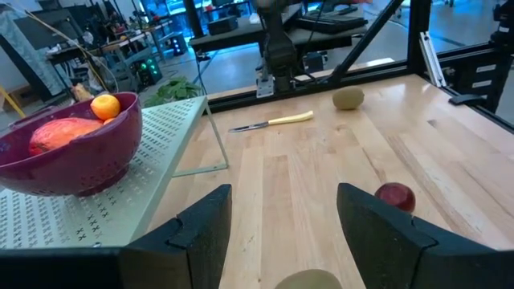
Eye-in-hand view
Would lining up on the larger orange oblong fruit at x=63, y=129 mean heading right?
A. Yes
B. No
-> B.
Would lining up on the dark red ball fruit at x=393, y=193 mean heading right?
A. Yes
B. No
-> A.
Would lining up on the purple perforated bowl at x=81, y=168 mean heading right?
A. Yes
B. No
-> B.
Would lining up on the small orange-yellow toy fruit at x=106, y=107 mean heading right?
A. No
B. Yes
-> A.
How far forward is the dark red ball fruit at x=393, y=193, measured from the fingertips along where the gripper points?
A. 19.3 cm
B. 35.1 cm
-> A.
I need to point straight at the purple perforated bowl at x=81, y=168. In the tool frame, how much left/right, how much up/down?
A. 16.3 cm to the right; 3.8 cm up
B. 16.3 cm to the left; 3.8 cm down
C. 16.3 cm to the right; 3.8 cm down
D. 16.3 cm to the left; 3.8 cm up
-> B.
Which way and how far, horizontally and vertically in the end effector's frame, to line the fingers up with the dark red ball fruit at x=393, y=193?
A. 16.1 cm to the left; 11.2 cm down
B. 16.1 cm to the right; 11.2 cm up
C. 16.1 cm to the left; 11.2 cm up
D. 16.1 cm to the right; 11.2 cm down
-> D.
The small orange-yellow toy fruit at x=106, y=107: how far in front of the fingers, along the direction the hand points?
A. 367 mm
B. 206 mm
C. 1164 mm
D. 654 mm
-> B.
